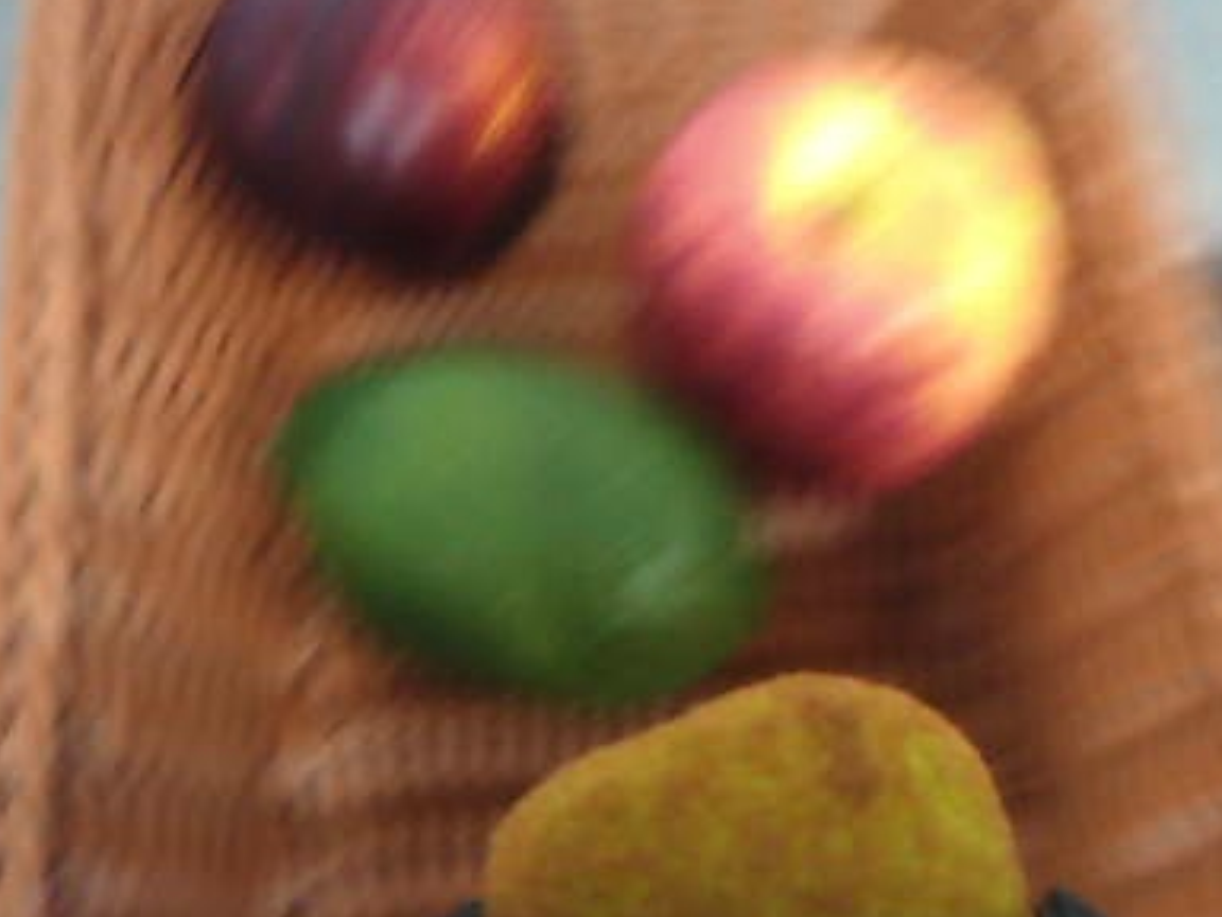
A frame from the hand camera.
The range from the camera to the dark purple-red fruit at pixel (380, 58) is two hundred thirty-seven millimetres.
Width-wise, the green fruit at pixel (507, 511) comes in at forty-nine millimetres.
